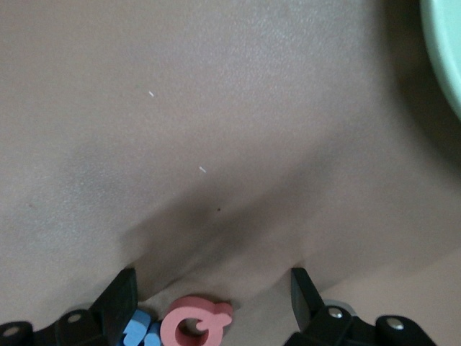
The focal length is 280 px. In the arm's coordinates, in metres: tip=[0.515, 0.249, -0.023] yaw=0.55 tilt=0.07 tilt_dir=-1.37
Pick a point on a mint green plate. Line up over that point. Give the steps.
Mint green plate: at (441, 14)
Spot straight below the gripper: (213, 275)
Gap right in the image ≈ 0.088 m
Gap up in the image ≈ 0.126 m
Image right, in the arm's axes = (cos(yaw), sin(yaw)) = (cos(0.55), sin(0.55)) = (0.853, 0.523)
Image up, in the arm's axes = (-sin(yaw), cos(yaw)) = (-0.523, 0.853)
Move = gap right * image right + gap up * image up = 0.088 * (0.853, 0.523) + 0.126 * (-0.523, 0.853) = (0.009, 0.154) m
New position = tip + move = (0.515, 0.249) + (0.009, 0.154) = (0.524, 0.403) m
Distance to move = sqrt(0.009^2 + 0.154^2) = 0.154 m
Lined up to begin with (within 0.02 m)? 0.154 >= 0.02, so no
